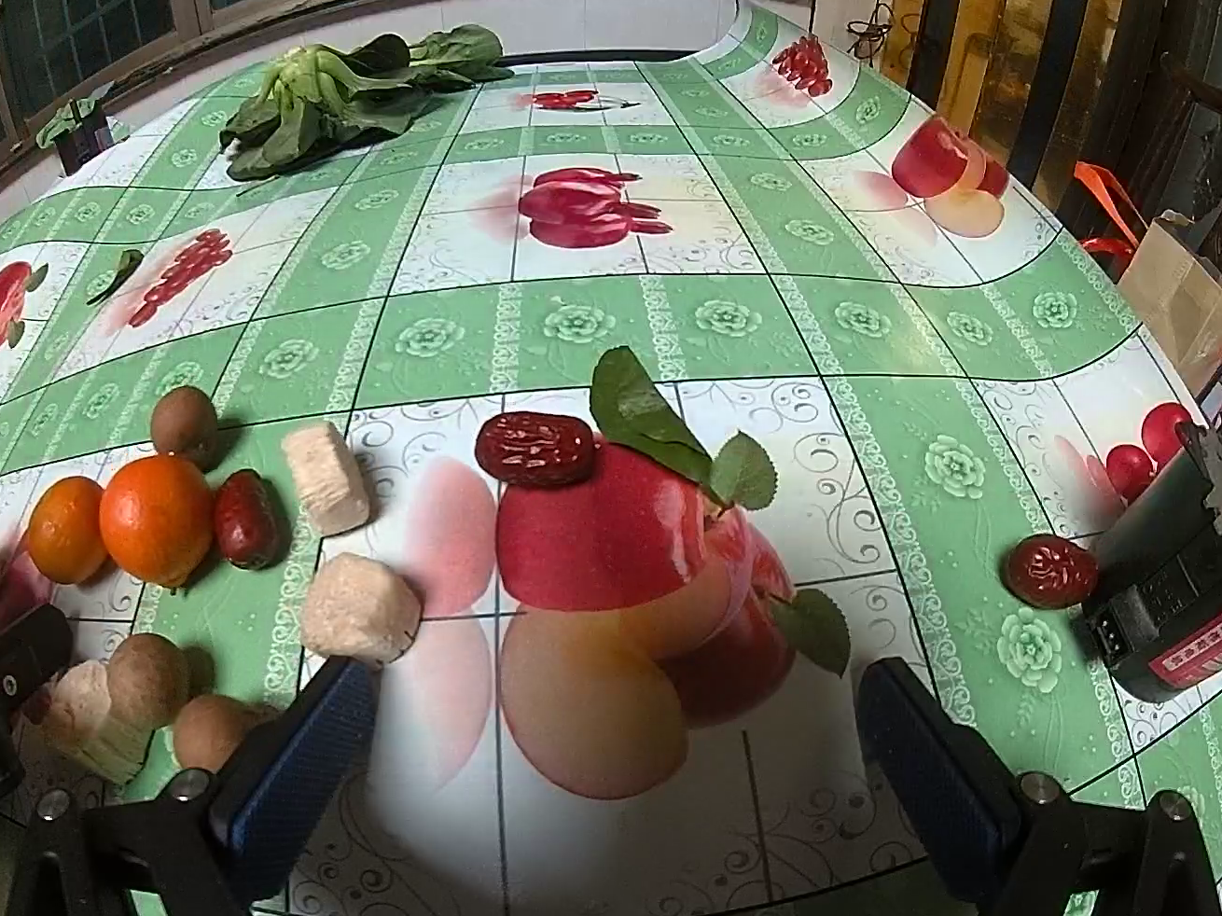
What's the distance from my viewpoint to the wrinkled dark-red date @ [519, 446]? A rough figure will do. About 0.13 meters from the camera.
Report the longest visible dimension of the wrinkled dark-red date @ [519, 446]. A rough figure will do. 0.03 meters or so.
